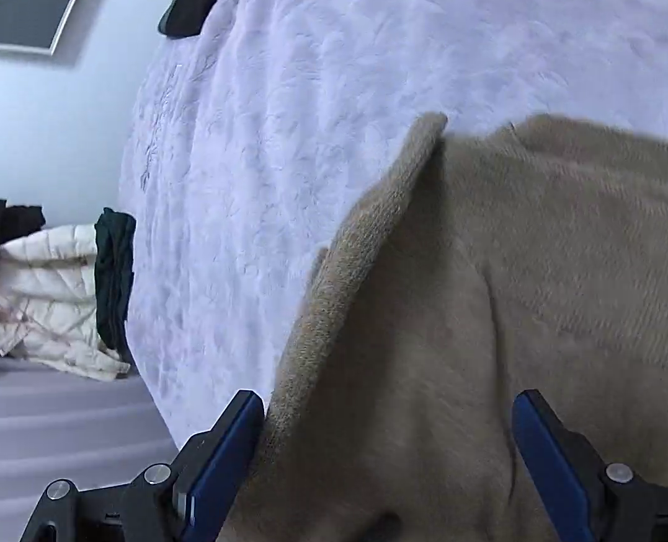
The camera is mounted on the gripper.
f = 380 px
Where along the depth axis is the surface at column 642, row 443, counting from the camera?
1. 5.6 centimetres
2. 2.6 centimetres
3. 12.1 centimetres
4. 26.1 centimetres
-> 3
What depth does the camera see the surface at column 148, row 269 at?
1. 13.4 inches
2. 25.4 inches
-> 2
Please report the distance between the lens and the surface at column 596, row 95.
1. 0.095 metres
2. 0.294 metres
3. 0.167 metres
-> 3
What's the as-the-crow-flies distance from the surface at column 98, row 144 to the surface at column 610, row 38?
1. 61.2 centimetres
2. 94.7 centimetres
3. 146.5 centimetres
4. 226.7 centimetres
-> 3
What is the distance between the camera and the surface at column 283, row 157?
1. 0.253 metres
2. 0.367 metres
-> 2
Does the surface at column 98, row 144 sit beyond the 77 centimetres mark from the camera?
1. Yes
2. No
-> 1
